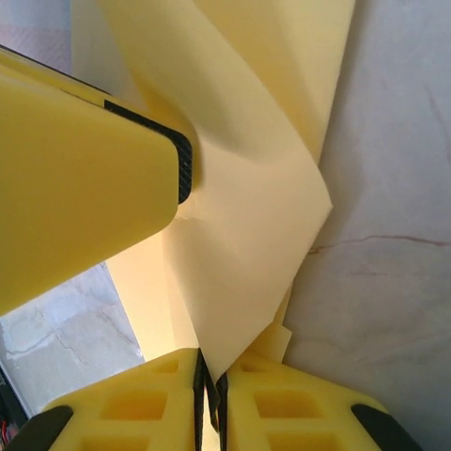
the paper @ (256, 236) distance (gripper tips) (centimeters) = 4
